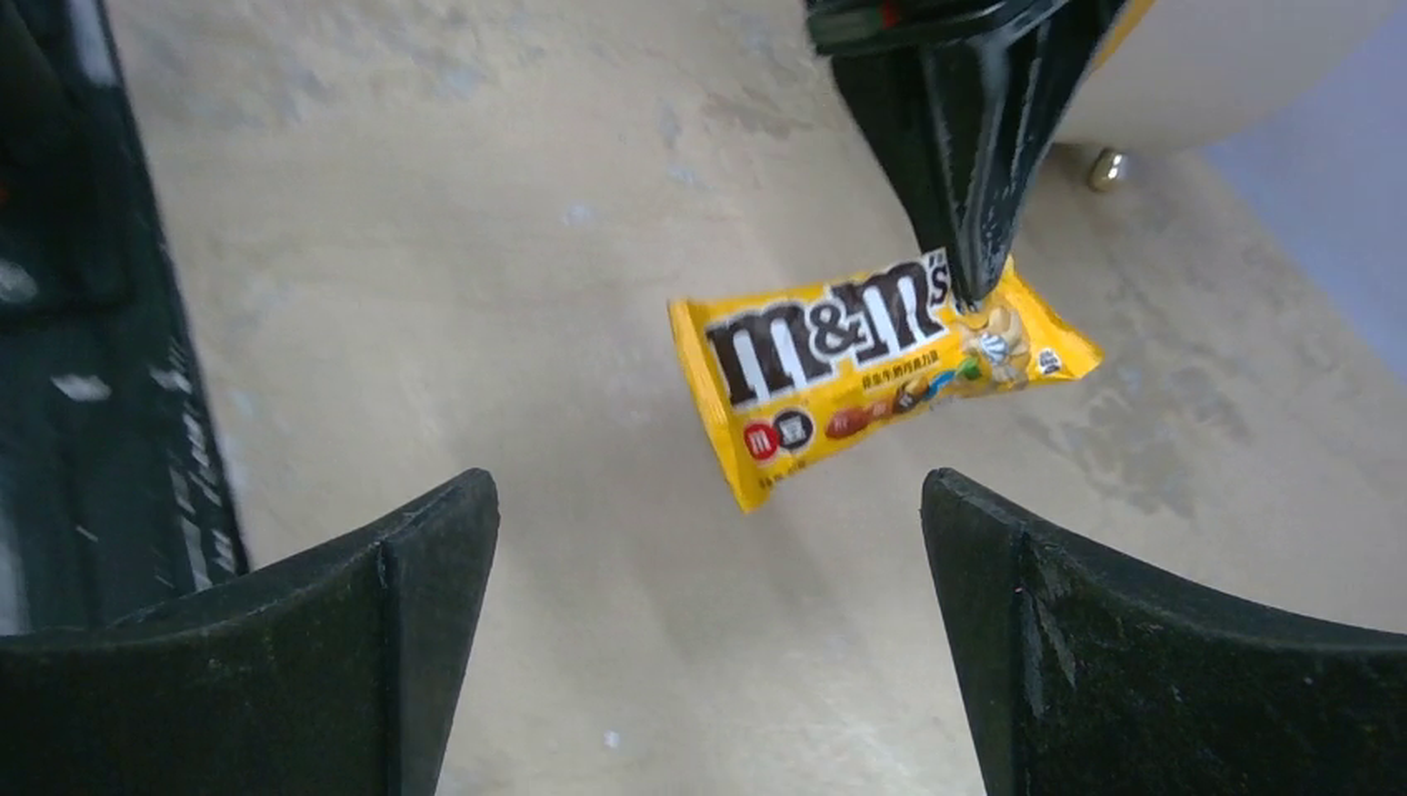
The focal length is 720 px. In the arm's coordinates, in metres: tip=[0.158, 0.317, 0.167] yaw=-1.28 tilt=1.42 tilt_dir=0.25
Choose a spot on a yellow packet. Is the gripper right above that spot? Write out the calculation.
Yellow packet: pixel (818, 360)
Where the gripper would land: (611, 644)
Error right in the picture ≈ 0.039 m
Error up in the picture ≈ 0.055 m
Picture right, in the arm's axes = (cos(yaw), sin(yaw)) = (cos(-1.28), sin(-1.28)) = (0.287, -0.958)
Picture up, in the arm's axes = (-sin(yaw), cos(yaw)) = (0.958, 0.287)
Move = error right × picture right + error up × picture up = 0.039 × (0.287, -0.958) + 0.055 × (0.958, 0.287) = (0.064, -0.022) m
Target = tip + move = (0.158, 0.317) + (0.064, -0.022) = (0.222, 0.295) m
Length of the move = √(0.064² + (-0.022)²) = 0.068 m
Lined up (within 0.02 m)? 0.068 ≥ 0.02, so no
